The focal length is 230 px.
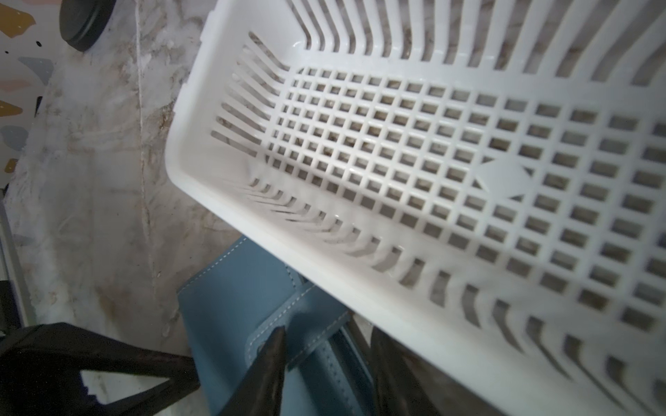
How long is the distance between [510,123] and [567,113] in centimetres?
1.6

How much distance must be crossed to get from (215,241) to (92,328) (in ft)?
0.508

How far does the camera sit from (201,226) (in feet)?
0.509

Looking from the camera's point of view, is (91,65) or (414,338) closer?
(414,338)

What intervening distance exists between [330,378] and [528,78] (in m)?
0.130

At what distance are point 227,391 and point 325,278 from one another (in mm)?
87

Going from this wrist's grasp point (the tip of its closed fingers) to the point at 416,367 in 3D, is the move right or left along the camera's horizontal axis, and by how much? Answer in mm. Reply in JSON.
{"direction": "right", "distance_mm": 35}

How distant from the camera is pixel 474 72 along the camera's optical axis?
0.093 metres

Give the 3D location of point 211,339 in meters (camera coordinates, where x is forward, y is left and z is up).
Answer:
(0.116, 0.058, -0.062)

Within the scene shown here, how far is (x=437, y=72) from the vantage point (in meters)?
0.100

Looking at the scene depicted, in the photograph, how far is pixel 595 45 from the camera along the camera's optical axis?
0.072 metres

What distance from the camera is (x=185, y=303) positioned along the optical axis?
127 mm

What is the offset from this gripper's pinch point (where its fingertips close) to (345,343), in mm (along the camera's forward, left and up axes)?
(3, -8, -3)

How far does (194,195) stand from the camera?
0.322ft

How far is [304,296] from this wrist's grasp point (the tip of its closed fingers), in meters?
0.018

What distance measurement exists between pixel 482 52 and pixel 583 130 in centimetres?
4.5

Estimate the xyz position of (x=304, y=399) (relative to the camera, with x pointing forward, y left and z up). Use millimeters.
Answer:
(94, 9, -73)

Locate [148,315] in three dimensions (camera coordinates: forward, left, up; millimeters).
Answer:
(166, 127, -73)

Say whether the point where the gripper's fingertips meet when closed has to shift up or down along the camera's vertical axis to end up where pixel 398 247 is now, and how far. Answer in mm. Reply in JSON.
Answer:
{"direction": "up", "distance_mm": 34}

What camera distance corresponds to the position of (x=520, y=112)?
8.5cm

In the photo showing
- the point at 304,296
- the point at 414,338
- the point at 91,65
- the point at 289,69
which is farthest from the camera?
the point at 91,65

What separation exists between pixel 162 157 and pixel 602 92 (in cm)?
24.7

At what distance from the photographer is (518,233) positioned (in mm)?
80

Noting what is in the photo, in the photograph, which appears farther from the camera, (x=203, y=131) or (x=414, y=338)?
(x=203, y=131)

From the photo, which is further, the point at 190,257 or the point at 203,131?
the point at 190,257

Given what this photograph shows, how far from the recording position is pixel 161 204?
0.584 feet

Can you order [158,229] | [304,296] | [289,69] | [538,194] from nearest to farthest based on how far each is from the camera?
[538,194] < [304,296] < [289,69] < [158,229]
